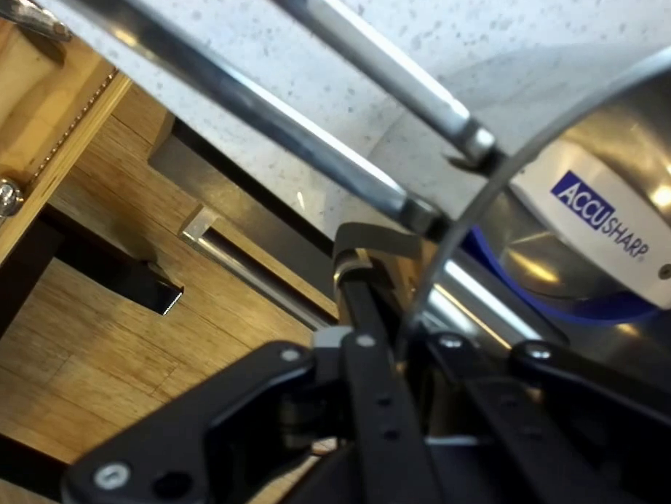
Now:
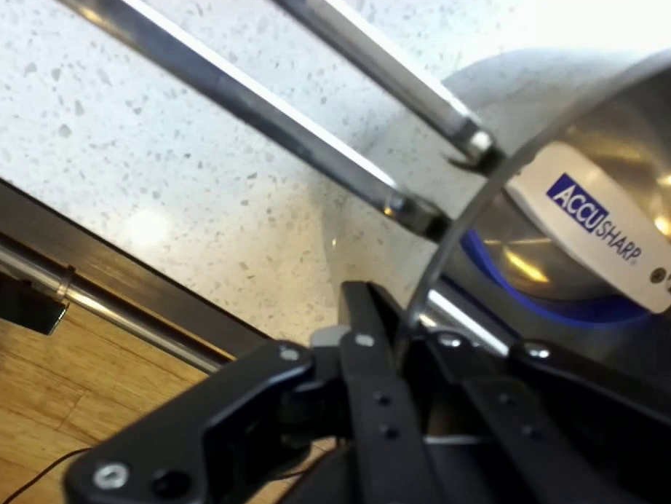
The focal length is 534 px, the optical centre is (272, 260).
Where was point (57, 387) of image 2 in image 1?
[154, 358]
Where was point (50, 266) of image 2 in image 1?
hidden
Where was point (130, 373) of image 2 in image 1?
[221, 351]
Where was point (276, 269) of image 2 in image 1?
hidden
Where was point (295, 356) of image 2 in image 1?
on the gripper
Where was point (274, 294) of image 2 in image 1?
hidden
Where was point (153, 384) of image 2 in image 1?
hidden
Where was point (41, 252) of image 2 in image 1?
hidden
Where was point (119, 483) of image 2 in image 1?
on the gripper
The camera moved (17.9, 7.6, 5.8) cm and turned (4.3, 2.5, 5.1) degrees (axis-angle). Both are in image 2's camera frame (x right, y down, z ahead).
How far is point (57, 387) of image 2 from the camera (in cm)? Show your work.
Same point in image 1: (154, 358)
Lens distortion: small
With the camera's turn undone = (154, 358) rotated by (-4.3, -2.5, -5.1) degrees = (138, 413)
Parallax in x = 138 - 57 = 81 px
Pixels from centre = 138 - 272 = -134 px
Depth = (focal length · move right - pixels from centre · move ahead) / parallax = (534 · 17.9 - (-134) · 5.8) / 81 = (9558.6 - (-777.2)) / 81 = 10335.8 / 81 = 127.6 cm
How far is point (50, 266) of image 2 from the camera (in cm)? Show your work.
Same point in image 1: hidden, so can't triangulate
Depth ≈ 29.9 cm
